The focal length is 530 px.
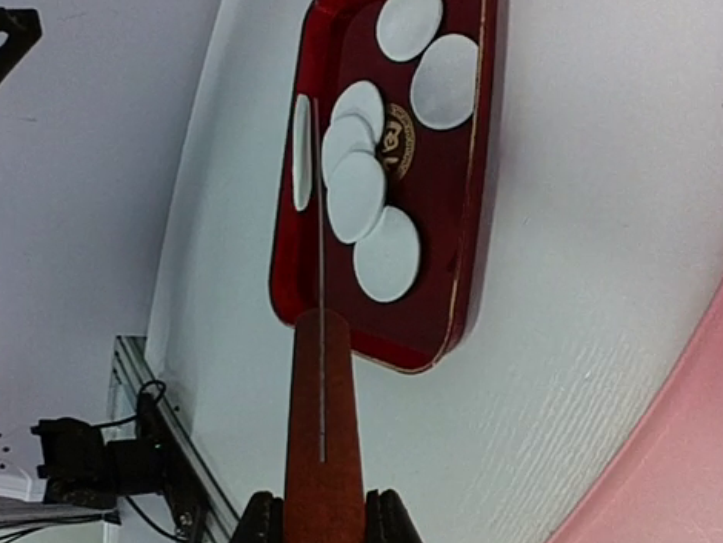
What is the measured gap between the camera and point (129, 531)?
661mm

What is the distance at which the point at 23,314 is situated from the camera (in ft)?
1.814

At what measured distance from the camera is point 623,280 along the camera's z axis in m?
0.202

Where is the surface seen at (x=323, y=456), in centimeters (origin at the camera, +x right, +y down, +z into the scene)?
(-0.7, 3.4, 9.3)

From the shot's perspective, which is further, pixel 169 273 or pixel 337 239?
pixel 169 273

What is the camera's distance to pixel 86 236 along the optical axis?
1.868 ft

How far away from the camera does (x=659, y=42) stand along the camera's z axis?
0.187 meters

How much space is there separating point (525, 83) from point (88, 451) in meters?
0.494

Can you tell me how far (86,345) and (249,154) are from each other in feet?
1.204

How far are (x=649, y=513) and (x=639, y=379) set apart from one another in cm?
5.7

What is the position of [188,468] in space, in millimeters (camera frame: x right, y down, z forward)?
(-173, 202, 495)

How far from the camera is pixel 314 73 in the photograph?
1.185 feet

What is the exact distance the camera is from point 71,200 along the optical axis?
0.541 meters

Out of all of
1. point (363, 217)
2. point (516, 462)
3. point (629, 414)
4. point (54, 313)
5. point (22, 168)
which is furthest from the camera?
point (54, 313)

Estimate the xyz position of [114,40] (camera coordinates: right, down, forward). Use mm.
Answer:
(-270, -252, 500)

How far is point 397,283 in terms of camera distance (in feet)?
0.964

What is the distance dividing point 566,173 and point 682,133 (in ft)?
0.188

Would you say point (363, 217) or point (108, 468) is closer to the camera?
point (363, 217)

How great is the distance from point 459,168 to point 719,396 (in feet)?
0.548

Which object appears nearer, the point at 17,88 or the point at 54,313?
the point at 17,88

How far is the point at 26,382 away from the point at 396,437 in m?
0.535

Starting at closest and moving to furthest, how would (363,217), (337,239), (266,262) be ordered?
(363,217) < (337,239) < (266,262)

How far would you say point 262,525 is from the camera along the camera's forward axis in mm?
84
